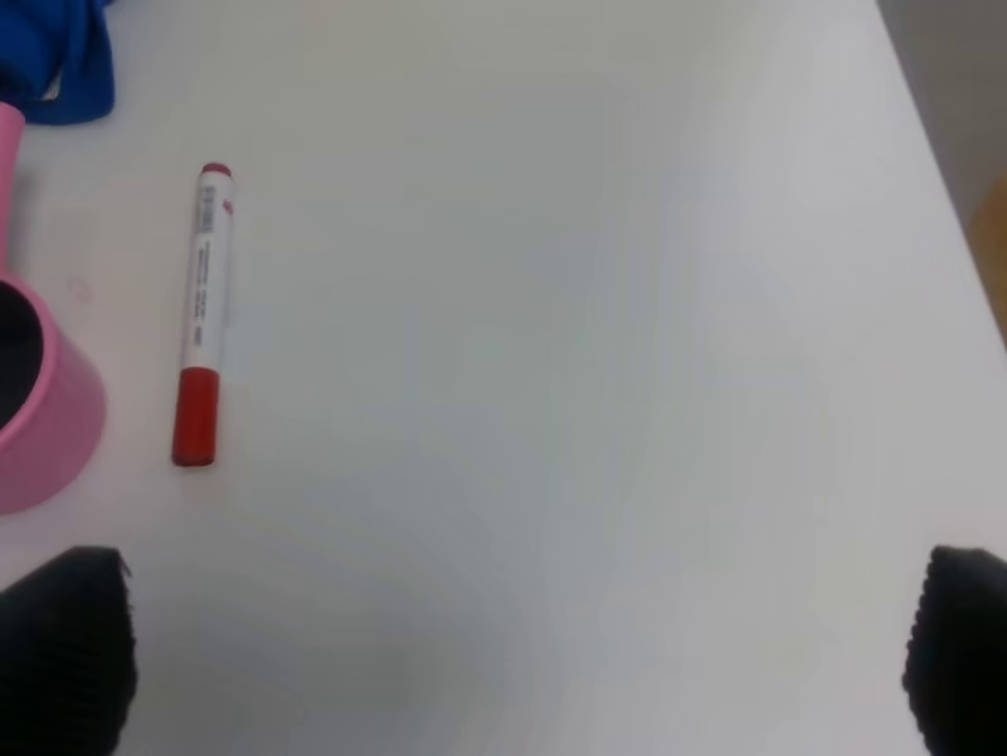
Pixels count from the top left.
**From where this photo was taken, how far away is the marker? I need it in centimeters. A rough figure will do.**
Around 39 centimetres.

